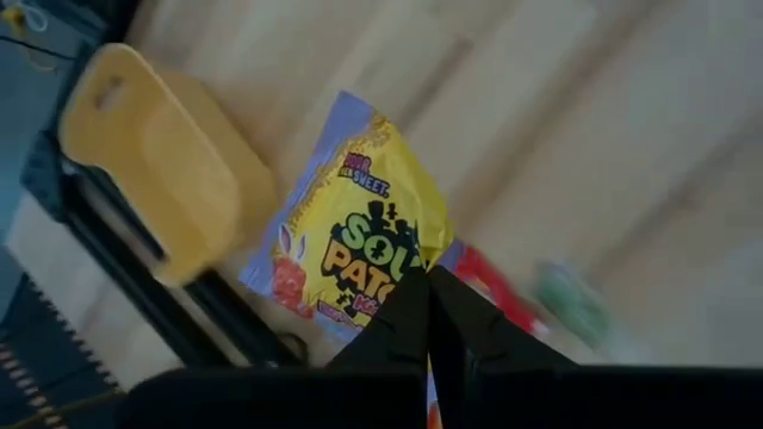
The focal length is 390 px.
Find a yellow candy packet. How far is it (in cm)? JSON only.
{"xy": [359, 228], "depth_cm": 10.9}
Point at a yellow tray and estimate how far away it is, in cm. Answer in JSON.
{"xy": [147, 129], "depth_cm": 31.1}
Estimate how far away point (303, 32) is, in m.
0.269
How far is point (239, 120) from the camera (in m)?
0.298
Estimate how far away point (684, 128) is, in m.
0.202
